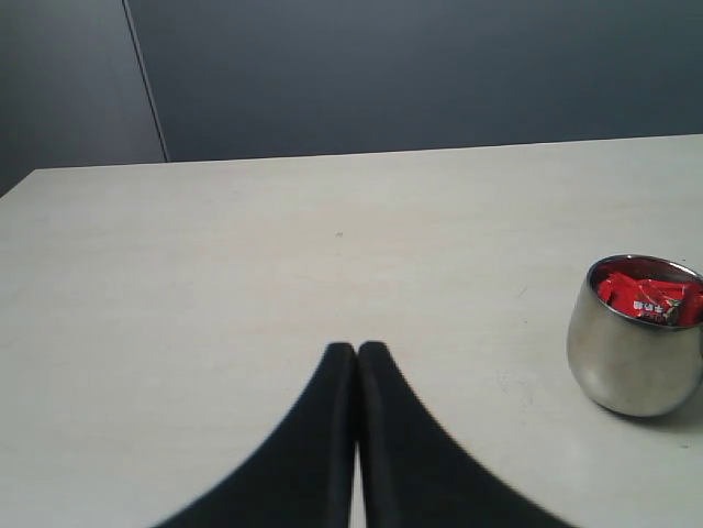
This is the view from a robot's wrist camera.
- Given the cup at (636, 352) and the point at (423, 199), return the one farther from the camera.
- That would be the point at (423, 199).
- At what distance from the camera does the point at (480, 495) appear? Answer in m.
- Depth: 0.065 metres.
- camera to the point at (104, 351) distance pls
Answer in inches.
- Its depth is about 16.6 inches.
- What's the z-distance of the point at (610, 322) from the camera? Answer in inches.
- That's 12.5 inches.
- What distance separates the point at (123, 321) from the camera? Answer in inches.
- The depth is 17.8 inches.
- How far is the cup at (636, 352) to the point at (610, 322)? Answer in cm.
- About 2.1 centimetres, straight-line.
